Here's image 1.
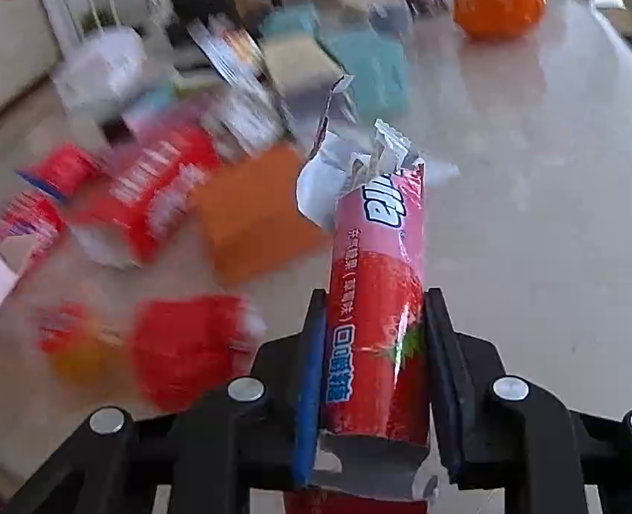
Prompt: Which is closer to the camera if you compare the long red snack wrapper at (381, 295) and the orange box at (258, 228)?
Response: The long red snack wrapper

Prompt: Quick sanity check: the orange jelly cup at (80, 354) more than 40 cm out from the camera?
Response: No

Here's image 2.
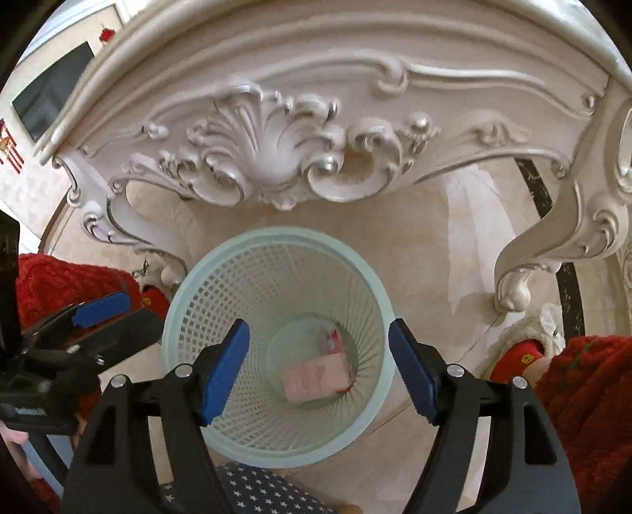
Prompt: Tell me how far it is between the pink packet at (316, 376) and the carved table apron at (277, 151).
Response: 32.3 cm

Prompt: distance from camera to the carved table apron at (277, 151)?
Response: 16.7 cm

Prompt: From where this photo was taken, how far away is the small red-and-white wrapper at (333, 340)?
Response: 40.6 cm

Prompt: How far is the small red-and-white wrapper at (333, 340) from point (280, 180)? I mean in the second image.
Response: 30.3 cm

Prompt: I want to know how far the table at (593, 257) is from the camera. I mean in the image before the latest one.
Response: 18.3 cm

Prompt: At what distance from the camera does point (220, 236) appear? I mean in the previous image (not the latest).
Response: 21.6 cm

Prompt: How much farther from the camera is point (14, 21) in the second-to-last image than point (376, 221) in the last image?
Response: 201.3 cm

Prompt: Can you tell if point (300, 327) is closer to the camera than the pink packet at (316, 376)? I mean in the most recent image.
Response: No

